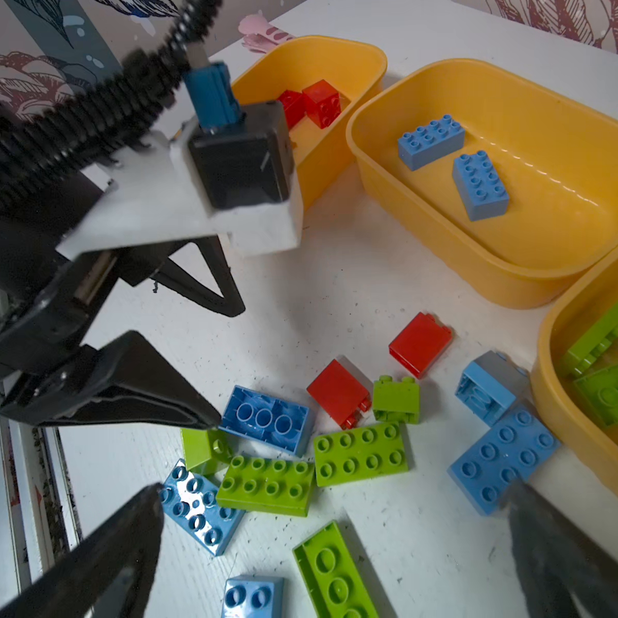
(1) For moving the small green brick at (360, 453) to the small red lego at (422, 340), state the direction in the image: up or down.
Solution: Up
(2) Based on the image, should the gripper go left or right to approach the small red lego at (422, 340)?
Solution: Right
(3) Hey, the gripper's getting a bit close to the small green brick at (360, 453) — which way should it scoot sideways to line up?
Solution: Right
